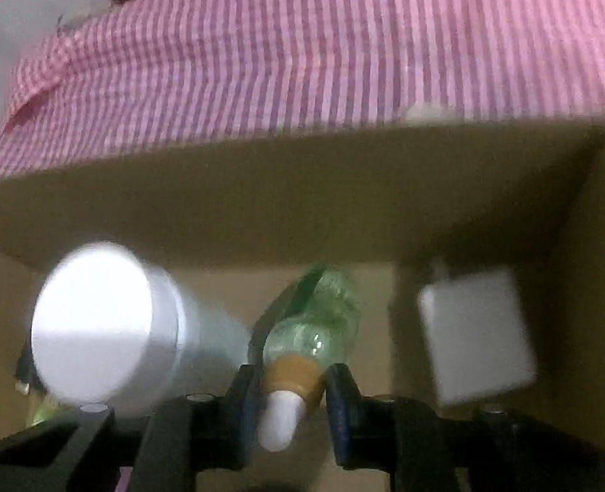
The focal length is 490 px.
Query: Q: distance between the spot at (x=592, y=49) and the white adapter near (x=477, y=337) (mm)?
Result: 189mm
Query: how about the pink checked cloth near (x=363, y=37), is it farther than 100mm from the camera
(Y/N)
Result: Y
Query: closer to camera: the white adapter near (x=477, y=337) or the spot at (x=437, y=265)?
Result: the white adapter near (x=477, y=337)
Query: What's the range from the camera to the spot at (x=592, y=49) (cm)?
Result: 23.2cm
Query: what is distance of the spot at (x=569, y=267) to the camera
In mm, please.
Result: 162mm
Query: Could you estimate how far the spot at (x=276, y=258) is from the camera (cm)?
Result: 23.0cm
